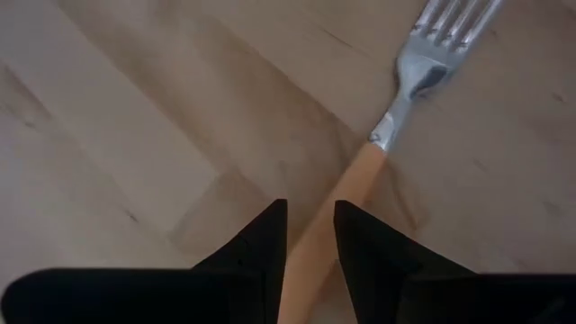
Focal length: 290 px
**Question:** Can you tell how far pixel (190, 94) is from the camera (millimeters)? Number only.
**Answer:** 141

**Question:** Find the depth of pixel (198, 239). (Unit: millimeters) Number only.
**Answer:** 134

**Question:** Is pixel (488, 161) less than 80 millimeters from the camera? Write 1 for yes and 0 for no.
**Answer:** 0

